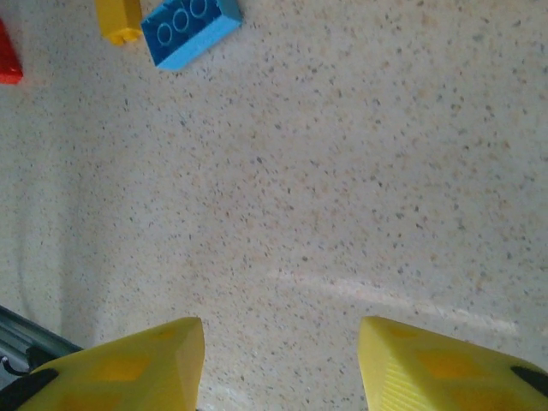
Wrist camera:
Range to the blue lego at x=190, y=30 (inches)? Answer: I'd estimate 8.1 in.
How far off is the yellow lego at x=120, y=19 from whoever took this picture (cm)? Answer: The yellow lego at x=120, y=19 sits about 24.0 cm away.
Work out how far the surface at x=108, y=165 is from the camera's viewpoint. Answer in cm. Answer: Its depth is about 31.1 cm.
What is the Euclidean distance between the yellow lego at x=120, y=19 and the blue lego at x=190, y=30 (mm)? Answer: About 73 mm apart.
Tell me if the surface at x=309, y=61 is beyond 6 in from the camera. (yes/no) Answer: yes
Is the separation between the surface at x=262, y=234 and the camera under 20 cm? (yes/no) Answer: no
